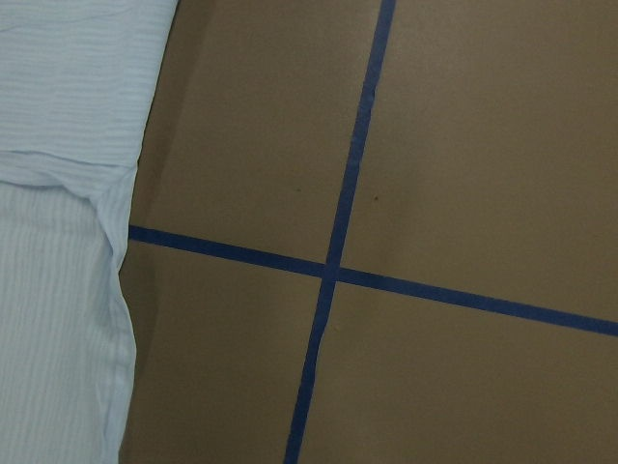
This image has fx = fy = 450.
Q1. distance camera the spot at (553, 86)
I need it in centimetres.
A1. I'd say 31.6 centimetres.

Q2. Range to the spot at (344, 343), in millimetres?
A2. The spot at (344, 343) sits about 307 millimetres away.

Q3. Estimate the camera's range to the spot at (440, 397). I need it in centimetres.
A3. About 30.9 centimetres.

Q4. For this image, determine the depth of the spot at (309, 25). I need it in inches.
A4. It's about 12.2 inches away.

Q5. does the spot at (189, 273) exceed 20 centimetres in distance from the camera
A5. yep

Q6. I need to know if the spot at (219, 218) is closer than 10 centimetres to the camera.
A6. nope

